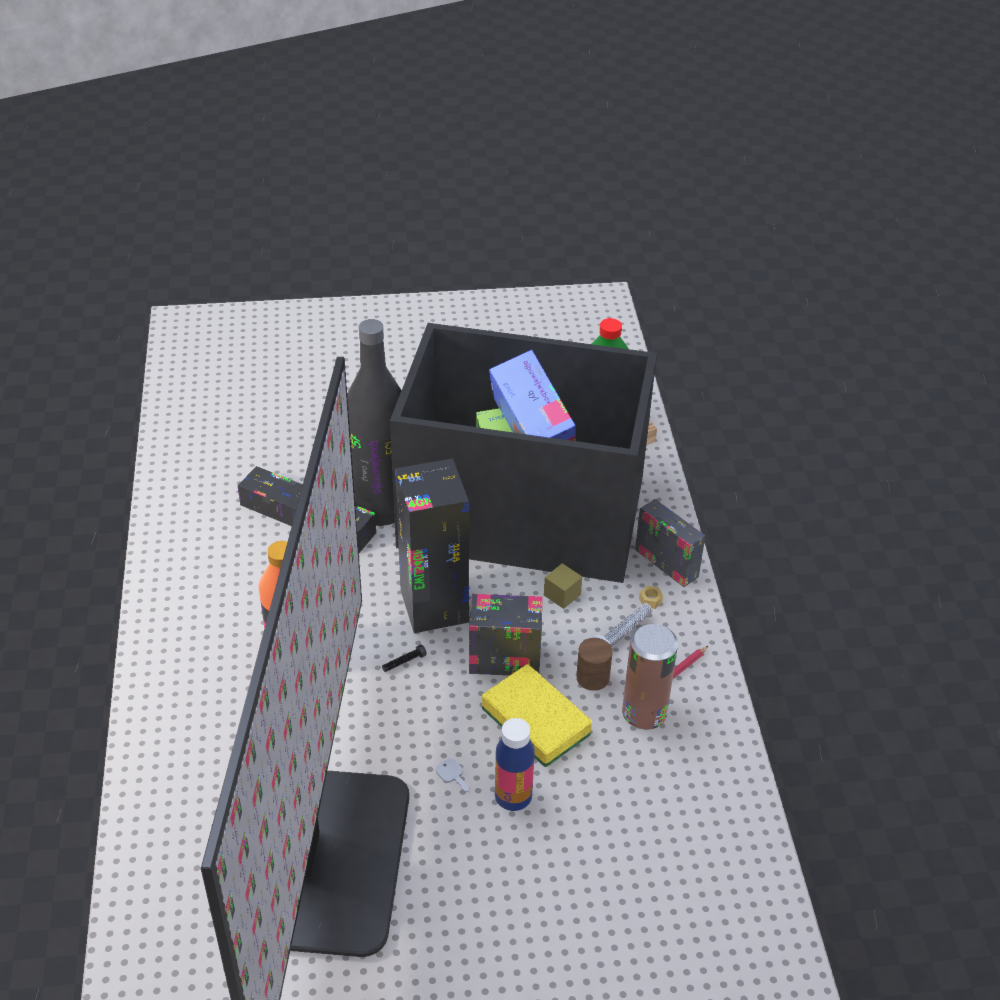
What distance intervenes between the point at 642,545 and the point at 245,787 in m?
0.865

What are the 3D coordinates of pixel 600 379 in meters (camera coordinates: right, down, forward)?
(0.130, -0.156, 1.891)

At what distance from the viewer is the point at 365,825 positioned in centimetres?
158.7

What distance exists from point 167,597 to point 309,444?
0.329 metres

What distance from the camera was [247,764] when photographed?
44.66 inches

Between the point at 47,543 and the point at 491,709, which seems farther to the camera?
the point at 47,543

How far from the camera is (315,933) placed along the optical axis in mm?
1493

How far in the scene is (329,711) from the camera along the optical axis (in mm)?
1525

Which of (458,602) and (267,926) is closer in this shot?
(267,926)

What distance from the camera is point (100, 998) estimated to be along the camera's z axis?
1.449m

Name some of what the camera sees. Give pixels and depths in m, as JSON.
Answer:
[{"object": "box", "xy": [504, 633], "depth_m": 1.701}, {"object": "block", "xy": [562, 586], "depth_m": 1.815}]

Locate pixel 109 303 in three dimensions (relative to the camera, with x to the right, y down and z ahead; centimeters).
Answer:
(-90.9, -45.7, 338.9)

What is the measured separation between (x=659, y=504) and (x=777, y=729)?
0.825 meters

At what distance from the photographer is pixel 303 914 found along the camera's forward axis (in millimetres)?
1508

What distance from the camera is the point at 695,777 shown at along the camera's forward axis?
65.04 inches

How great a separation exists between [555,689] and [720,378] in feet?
5.426

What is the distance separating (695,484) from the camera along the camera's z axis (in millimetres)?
2978

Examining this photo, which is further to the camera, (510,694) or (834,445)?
(834,445)
